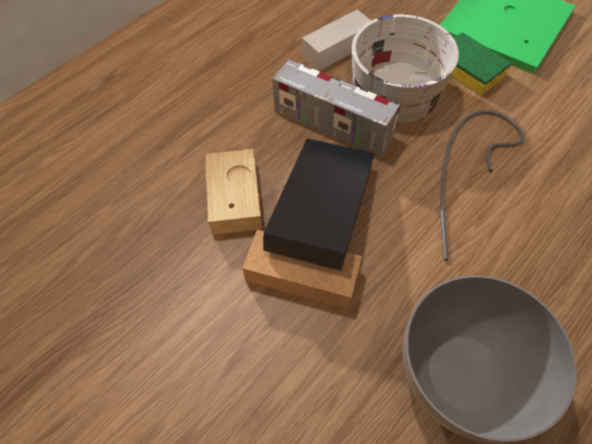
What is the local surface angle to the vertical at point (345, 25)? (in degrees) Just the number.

90

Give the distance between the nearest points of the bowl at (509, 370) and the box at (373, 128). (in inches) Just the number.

8.1

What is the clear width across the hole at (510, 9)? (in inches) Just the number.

0.8

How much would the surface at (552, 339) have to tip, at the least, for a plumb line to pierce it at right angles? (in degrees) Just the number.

83

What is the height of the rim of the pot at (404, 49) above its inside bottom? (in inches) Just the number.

2.7

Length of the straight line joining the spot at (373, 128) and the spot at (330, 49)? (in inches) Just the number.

6.6

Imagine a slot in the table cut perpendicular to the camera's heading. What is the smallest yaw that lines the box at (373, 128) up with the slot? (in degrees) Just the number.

30

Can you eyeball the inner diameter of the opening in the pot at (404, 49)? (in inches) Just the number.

4.9

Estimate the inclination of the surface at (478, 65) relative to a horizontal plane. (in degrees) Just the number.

0

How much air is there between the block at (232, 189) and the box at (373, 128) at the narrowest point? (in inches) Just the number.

3.4

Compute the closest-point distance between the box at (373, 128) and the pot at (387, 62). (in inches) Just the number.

0.5

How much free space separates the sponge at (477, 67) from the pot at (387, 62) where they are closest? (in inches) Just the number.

0.6

